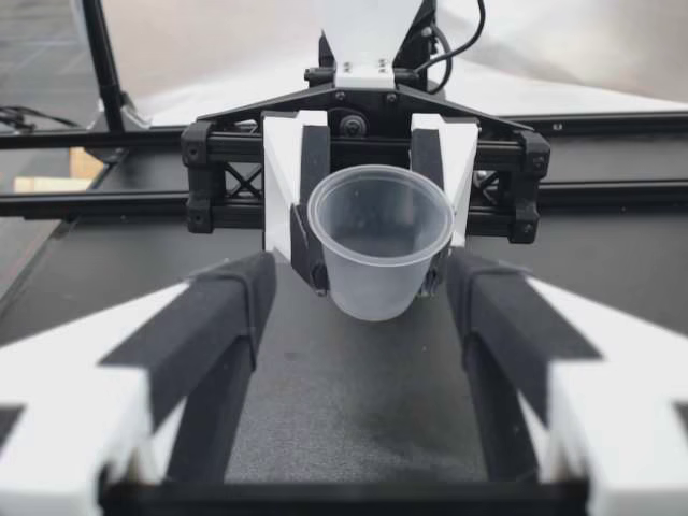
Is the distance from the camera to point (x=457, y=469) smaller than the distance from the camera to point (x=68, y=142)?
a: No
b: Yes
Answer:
b: Yes
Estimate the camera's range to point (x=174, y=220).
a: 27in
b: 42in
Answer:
a: 27in
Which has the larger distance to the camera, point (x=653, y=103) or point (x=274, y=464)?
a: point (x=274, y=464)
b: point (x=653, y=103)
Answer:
b: point (x=653, y=103)
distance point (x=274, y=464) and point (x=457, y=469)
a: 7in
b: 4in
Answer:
b: 4in
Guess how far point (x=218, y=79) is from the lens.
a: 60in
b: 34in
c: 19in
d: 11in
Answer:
b: 34in
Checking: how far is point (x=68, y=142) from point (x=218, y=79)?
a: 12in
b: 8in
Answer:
b: 8in
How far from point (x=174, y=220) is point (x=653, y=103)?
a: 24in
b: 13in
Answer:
a: 24in
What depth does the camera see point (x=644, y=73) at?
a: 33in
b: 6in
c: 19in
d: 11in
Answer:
a: 33in
